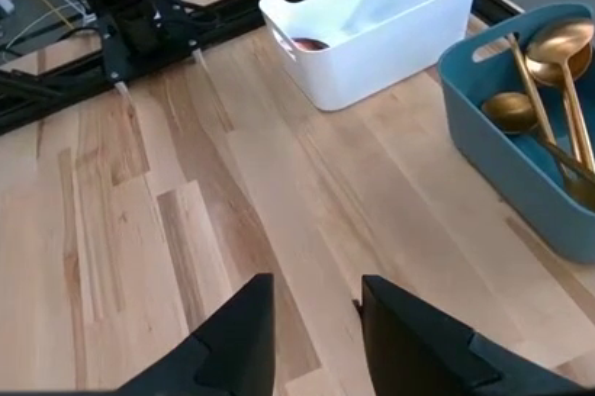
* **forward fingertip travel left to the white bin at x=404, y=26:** 15.1in
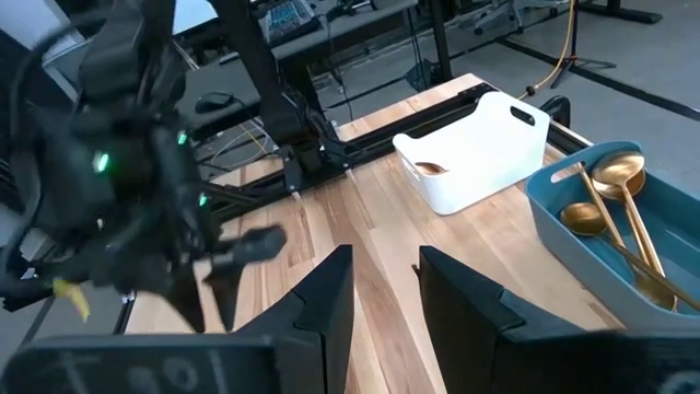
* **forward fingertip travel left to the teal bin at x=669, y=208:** 9.9in
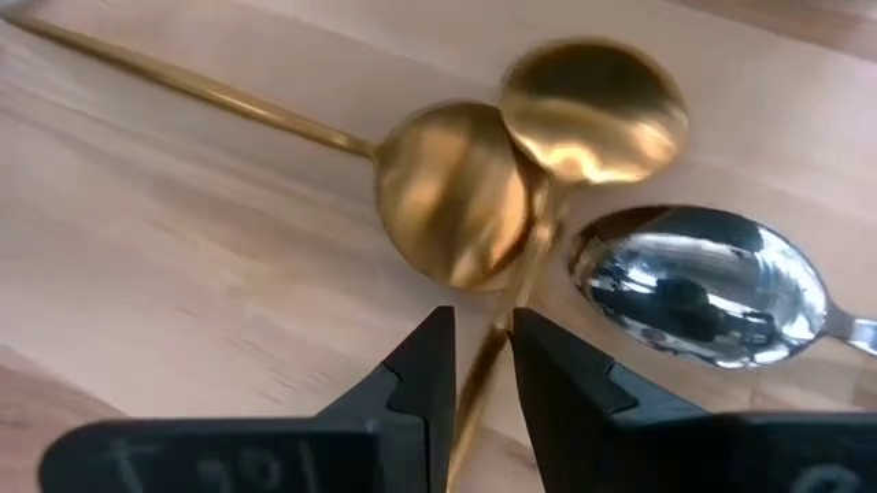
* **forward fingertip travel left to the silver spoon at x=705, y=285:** 0.2in
